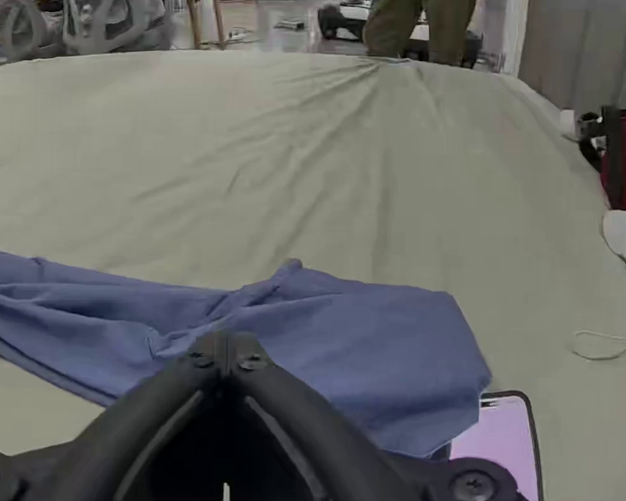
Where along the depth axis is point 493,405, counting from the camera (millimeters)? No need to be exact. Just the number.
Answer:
245
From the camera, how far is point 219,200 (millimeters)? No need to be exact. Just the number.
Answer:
401
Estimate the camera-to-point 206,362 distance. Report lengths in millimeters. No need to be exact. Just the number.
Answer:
92
